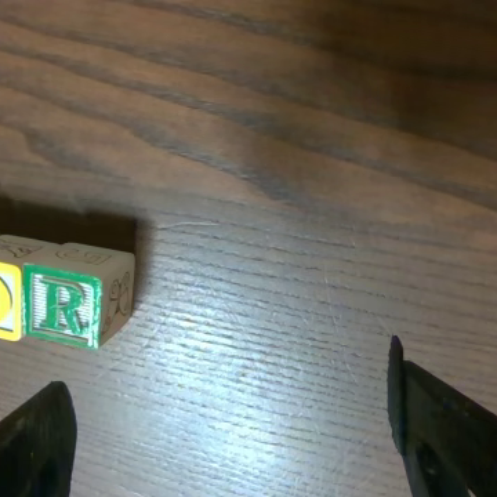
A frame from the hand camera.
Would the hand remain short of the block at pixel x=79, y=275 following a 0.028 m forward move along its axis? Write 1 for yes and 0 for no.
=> 1
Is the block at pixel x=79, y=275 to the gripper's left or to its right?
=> Hmm, left.
